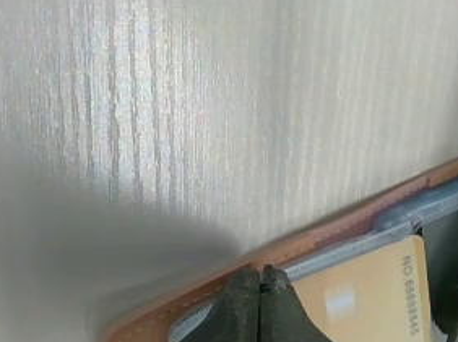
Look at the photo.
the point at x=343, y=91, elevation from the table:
0.00 metres
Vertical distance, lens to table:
0.12 metres
